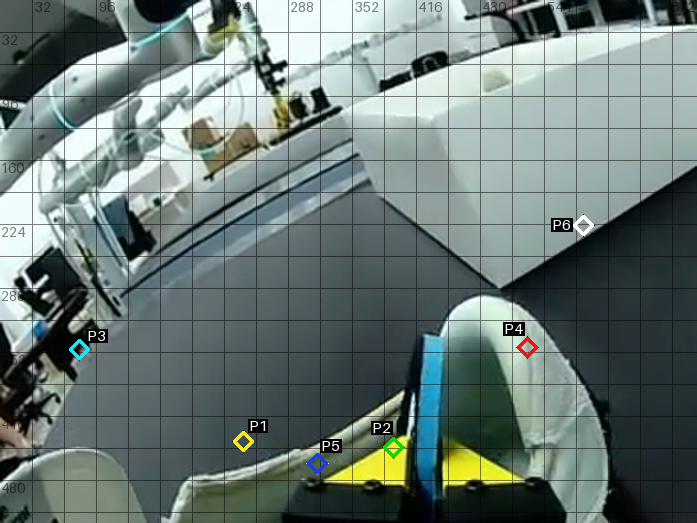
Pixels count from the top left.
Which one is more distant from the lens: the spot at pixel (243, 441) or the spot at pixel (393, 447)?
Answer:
The more distant is the spot at pixel (243, 441).
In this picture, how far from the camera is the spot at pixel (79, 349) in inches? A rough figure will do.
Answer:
The camera is 149 inches from the spot at pixel (79, 349).
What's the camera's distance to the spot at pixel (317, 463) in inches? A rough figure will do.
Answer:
The depth is 5 inches.
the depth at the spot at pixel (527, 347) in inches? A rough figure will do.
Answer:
It's roughly 3 inches from the lens.
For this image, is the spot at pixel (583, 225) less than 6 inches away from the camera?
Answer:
no
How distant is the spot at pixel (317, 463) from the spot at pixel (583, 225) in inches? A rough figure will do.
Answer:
Somewhere around 11 inches.
